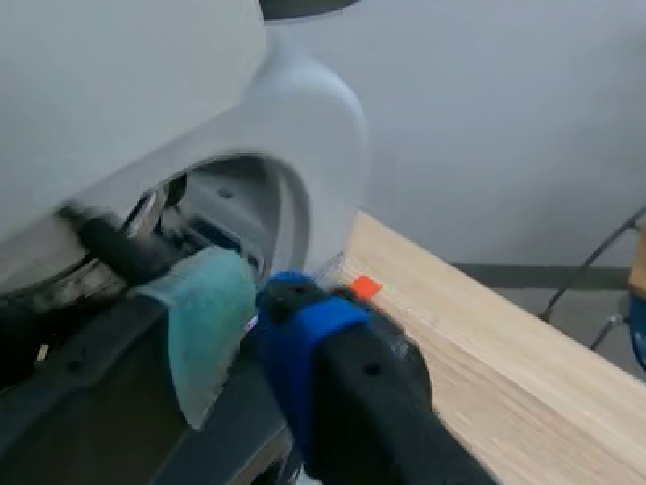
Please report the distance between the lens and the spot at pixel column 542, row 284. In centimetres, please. 166.5 centimetres, roughly.
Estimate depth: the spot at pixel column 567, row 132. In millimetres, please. The depth is 1366 millimetres.
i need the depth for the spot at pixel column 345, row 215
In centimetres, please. 24.1 centimetres from the camera.
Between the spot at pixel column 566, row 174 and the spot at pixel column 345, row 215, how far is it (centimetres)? Close to 131.3 centimetres.
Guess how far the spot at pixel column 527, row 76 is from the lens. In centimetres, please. 127.0 centimetres.
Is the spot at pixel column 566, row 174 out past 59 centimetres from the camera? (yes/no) yes
